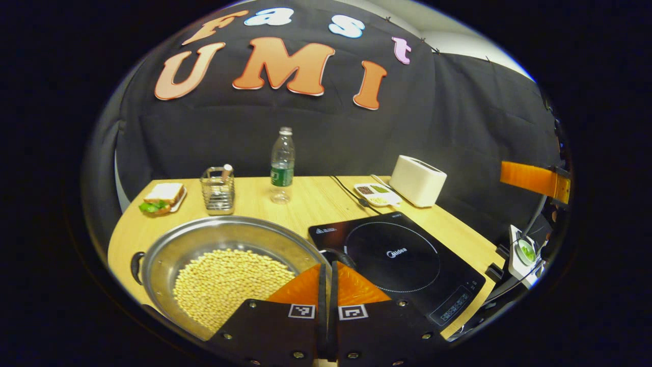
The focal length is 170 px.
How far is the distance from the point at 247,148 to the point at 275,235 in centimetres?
51.4

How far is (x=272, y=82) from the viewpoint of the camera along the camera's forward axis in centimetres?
48.5

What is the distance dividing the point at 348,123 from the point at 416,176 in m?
0.378

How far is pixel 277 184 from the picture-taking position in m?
0.425

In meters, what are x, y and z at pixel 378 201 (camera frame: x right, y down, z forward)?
(0.170, 0.052, 0.497)

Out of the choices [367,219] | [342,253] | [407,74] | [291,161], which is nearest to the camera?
[342,253]

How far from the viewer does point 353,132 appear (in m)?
0.683

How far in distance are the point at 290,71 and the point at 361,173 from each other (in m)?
0.639

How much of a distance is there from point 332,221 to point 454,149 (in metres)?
0.861

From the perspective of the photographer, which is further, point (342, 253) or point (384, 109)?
point (384, 109)

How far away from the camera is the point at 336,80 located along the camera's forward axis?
54.1 centimetres

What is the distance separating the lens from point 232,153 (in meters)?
0.575

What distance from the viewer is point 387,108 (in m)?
0.640

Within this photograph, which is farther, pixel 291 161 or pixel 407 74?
pixel 407 74

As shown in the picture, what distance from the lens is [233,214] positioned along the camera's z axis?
14.23 inches

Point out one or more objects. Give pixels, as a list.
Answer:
- plate (178, 203)

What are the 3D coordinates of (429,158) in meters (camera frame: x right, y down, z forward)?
(0.562, -0.174, 0.743)

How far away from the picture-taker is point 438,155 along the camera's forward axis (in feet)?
2.393
